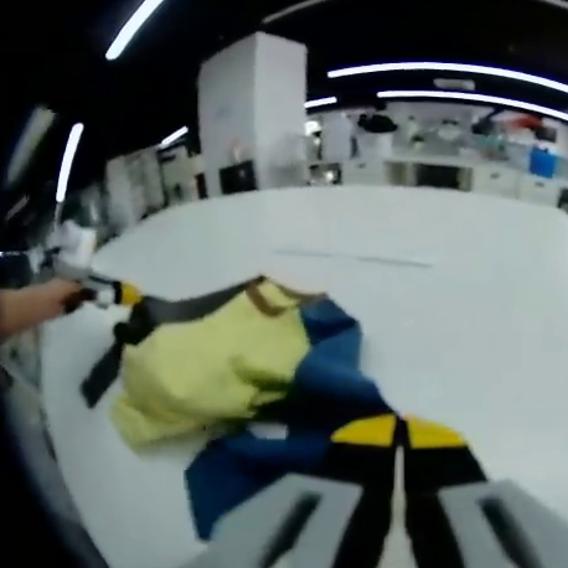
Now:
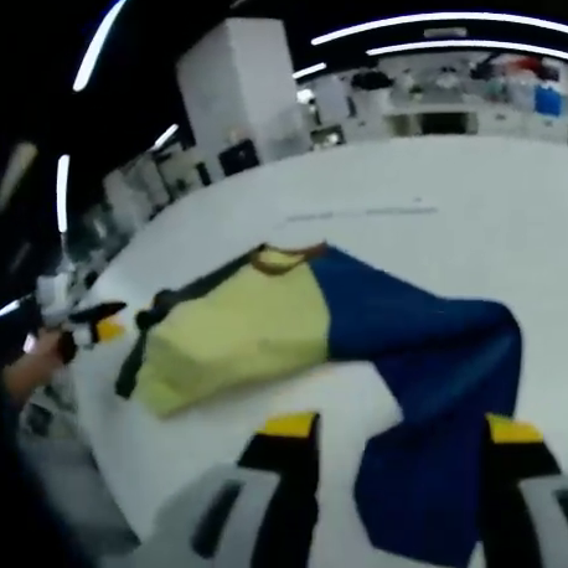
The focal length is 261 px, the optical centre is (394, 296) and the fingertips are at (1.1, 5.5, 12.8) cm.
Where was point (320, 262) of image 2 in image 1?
[311, 303]
